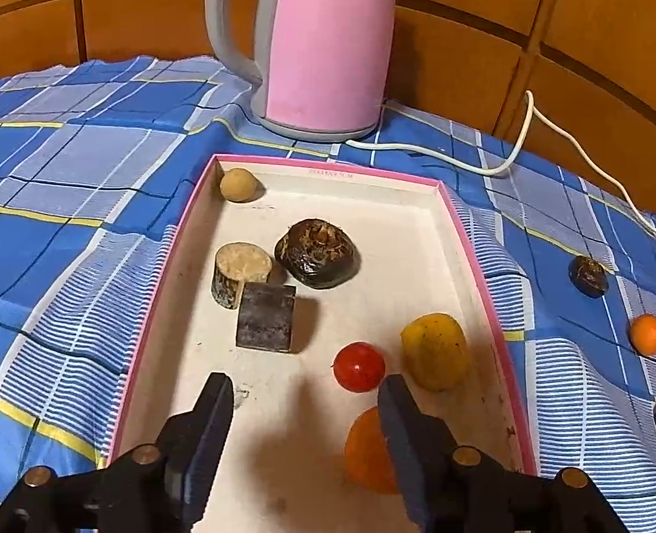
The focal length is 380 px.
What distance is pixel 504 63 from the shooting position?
17.16 inches

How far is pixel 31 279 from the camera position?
0.670ft

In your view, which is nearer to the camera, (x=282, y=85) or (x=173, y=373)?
(x=173, y=373)

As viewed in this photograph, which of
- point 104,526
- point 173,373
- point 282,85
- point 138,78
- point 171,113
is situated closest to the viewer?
point 104,526

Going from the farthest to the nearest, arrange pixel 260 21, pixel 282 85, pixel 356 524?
1. pixel 282 85
2. pixel 260 21
3. pixel 356 524

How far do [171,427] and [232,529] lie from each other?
8.9cm

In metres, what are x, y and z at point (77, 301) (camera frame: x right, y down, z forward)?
(-0.157, 0.021, 0.200)

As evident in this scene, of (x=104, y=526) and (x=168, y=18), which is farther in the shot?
(x=168, y=18)

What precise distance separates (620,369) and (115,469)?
0.35 meters

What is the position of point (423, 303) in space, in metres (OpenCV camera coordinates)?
(0.063, 0.024, 0.245)

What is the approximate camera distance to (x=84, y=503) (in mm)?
57

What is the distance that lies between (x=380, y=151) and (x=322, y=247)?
0.621 feet

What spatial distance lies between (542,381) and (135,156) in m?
0.39

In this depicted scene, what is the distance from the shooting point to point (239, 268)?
210 millimetres

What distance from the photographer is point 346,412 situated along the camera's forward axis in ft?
0.60

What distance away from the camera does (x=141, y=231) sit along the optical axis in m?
0.26

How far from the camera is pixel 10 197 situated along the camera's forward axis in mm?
265

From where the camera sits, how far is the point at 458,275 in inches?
10.06

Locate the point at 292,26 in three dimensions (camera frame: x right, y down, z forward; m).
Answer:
(-0.029, -0.218, 0.293)

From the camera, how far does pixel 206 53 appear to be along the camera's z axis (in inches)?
21.01

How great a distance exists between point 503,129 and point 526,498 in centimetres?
55.8

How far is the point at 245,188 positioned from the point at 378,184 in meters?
0.11
